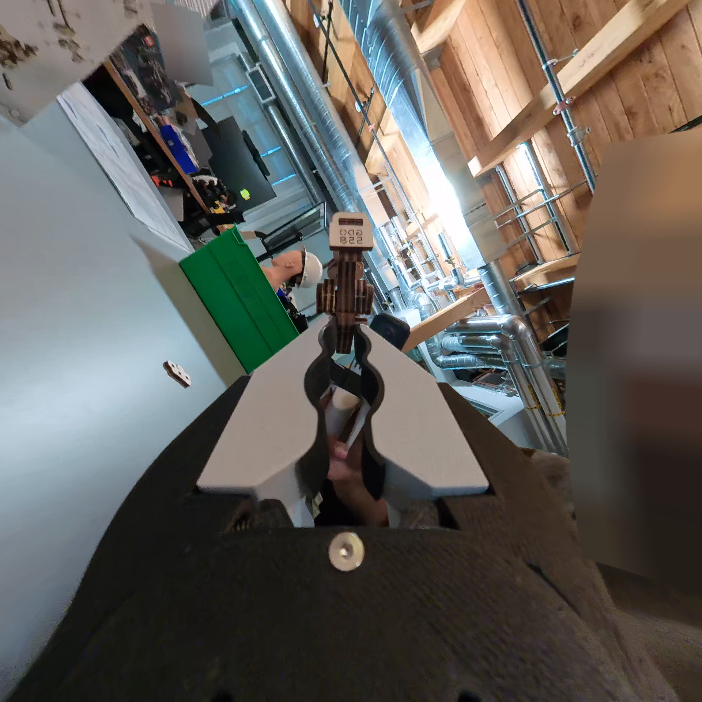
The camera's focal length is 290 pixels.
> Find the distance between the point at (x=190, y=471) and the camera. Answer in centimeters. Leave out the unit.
6.7
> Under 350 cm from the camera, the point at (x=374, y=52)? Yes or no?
Yes
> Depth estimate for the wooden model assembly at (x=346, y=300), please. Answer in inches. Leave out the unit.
5.7
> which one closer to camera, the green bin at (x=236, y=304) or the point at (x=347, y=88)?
green bin at (x=236, y=304)
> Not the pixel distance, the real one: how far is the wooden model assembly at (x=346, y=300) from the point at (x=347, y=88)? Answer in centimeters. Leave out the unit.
582.4
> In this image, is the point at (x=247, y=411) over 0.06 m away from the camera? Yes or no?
Yes
